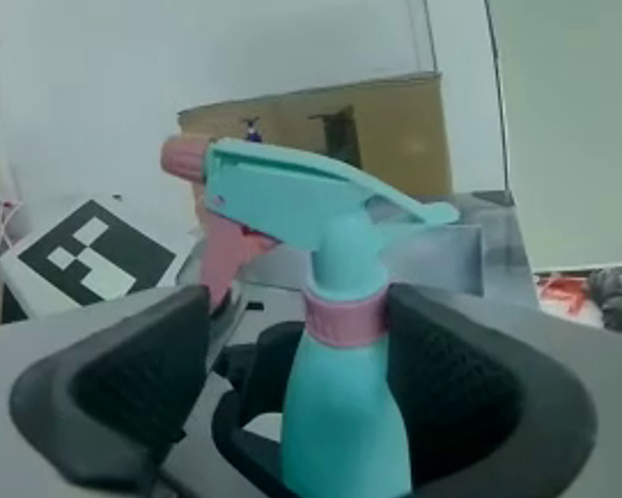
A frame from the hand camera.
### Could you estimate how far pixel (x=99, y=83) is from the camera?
Approx. 85.2 centimeters

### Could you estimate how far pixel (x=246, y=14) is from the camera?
Approx. 58.9 centimeters

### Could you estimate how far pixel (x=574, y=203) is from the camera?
Approx. 68.7 centimeters

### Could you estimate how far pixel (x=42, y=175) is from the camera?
Approx. 121.1 centimeters

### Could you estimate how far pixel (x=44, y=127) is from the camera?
Approx. 107.7 centimeters

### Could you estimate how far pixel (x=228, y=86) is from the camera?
Approx. 68.5 centimeters

